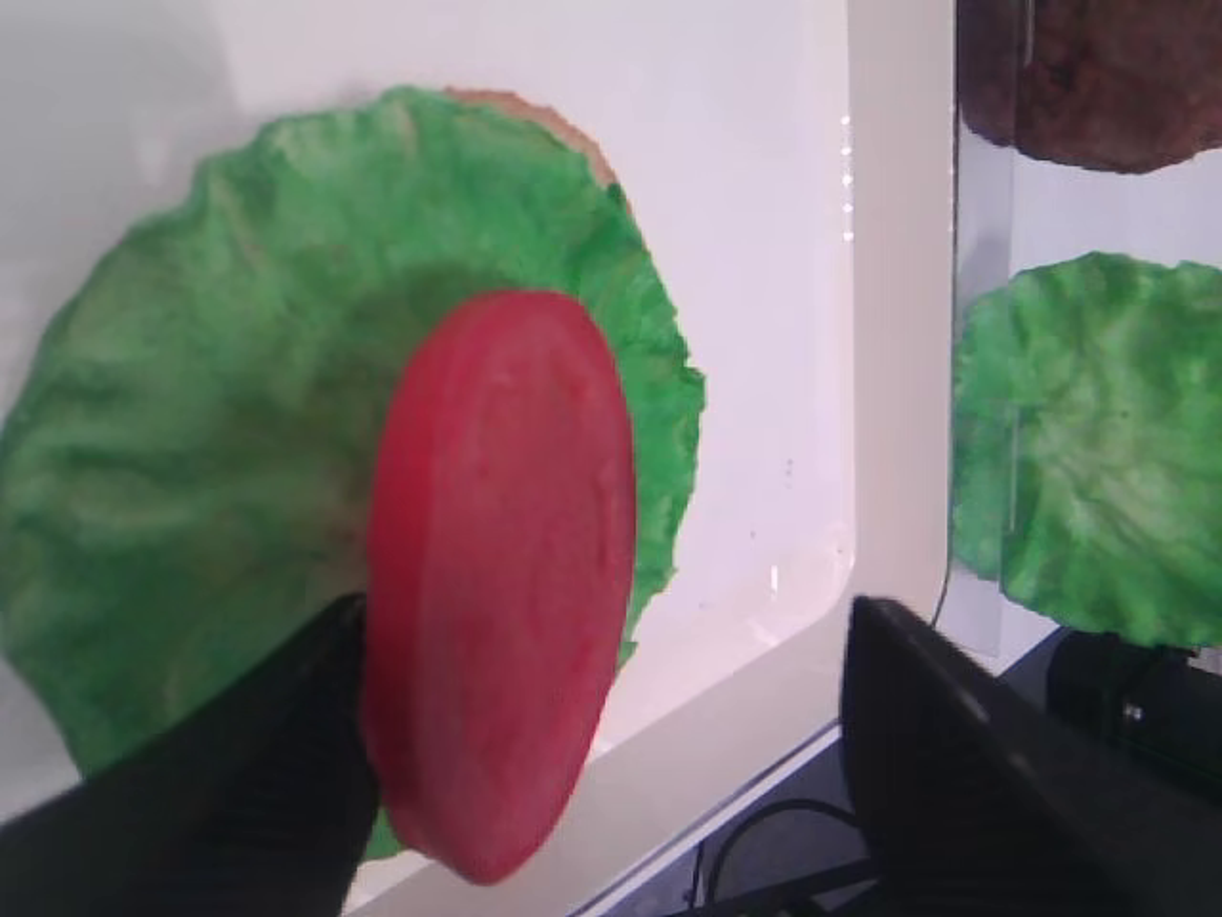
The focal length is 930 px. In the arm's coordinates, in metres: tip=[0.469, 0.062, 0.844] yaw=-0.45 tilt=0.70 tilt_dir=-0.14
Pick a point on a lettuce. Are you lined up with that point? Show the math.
Lettuce: pixel (189, 497)
Spot straight below the gripper: (567, 605)
Offset right in the picture ~ -0.039 m
Offset up in the picture ~ 0.016 m
Picture right, in the arm's axes = (cos(yaw), sin(yaw)) = (cos(-0.45), sin(-0.45)) = (0.900, -0.435)
Picture up, in the arm's axes = (-sin(yaw), cos(yaw)) = (0.435, 0.900)
Move = offset right * picture right + offset up * picture up = -0.039 * (0.900, -0.435) + 0.016 * (0.435, 0.900) = (-0.028, 0.031) m
New position = tip + move = (0.469, 0.062) + (-0.028, 0.031) = (0.441, 0.093) m
Distance to move = sqrt((-0.028)**2 + 0.031**2) = 0.042 m
Lined up (within 0.02 m)? 0.042 >= 0.02, so no
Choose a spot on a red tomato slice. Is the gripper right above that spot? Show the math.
Red tomato slice: pixel (501, 575)
Spot straight below the gripper: (567, 605)
Offset right in the picture ~ -0.014 m
Offset up in the picture ~ 0.009 m
Picture right, in the arm's axes = (cos(yaw), sin(yaw)) = (cos(-0.45), sin(-0.45)) = (0.900, -0.435)
Picture up, in the arm's axes = (-sin(yaw), cos(yaw)) = (0.435, 0.900)
Move = offset right * picture right + offset up * picture up = -0.014 * (0.900, -0.435) + 0.009 * (0.435, 0.900) = (-0.009, 0.014) m
New position = tip + move = (0.469, 0.062) + (-0.009, 0.014) = (0.460, 0.076) m
Distance to move = sqrt((-0.009)**2 + 0.014**2) = 0.017 m
Lined up (within 0.02 m)? 0.017 < 0.02, so yes
